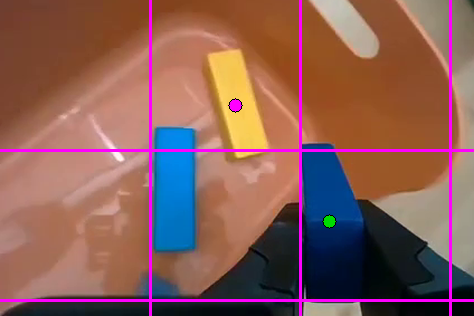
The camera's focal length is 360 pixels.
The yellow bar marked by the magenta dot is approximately 2.8 cm in width.
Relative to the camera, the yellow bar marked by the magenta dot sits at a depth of 23.9 cm.
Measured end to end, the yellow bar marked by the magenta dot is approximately 7.2 cm.
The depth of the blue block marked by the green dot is 8.5 cm.
